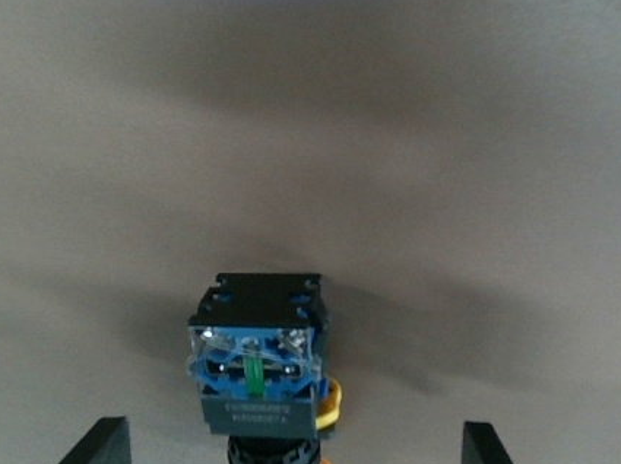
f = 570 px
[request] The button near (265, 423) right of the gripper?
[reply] Nope.
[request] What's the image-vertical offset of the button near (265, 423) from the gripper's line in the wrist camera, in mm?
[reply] Up: 4 mm.
